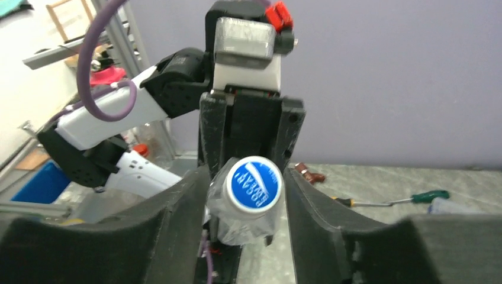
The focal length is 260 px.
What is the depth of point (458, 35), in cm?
51.0
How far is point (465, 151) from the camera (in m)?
0.688
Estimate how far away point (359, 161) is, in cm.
76.1
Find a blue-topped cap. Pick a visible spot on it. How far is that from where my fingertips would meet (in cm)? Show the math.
Where the fingertips would meet: pixel (245, 173), depth ≈ 14.9 cm
Blue-topped cap: pixel (255, 180), depth ≈ 13.5 cm
Forward = object depth − fingertip depth = 13.5 − 14.9 = -1.4 cm
Right of the fingertips ≈ 0.6 cm
Down from the fingertips ≈ 0.2 cm
Straight-line distance = √(forward² + right² + down²) = √((-1.4)² + 0.6² + 0.2²) = 1.5 cm
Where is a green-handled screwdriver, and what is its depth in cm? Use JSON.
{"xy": [424, 197], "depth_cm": 62.3}
